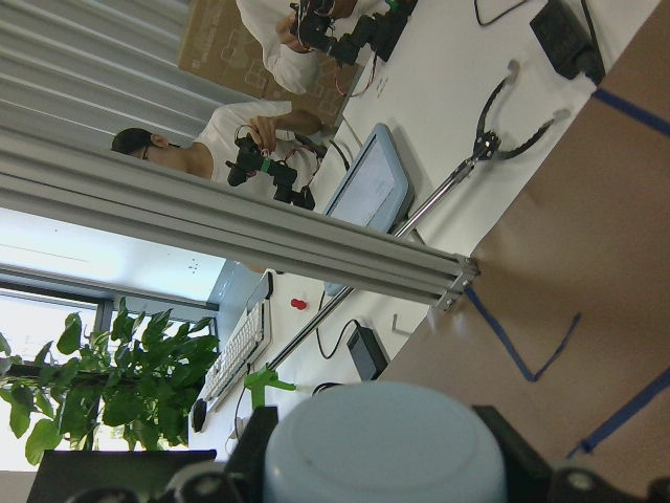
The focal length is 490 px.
Say the depth of point <578, 141>.

Estimated at 490 mm.

Say the depth of point <150, 209>.

Estimated at 409 mm.

Say the depth of point <495, 49>.

Estimated at 744 mm.

